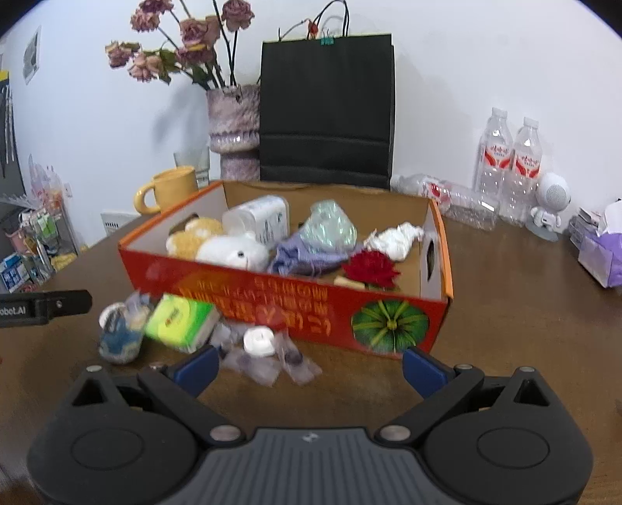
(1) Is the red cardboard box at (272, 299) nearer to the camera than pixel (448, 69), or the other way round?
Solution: red cardboard box at (272, 299)
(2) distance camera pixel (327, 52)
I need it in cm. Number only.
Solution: 39.4
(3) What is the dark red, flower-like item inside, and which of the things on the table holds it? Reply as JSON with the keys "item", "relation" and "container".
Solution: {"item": "dark red flower-like item", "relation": "in", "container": "open cardboard box"}
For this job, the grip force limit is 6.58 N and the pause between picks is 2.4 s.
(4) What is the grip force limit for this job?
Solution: 6.58 N
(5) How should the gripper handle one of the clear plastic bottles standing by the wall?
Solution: Grip gently so it doesn't crush.
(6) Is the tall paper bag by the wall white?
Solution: No, it's black.
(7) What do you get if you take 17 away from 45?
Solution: Taking 17 away from 45 leaves 28.
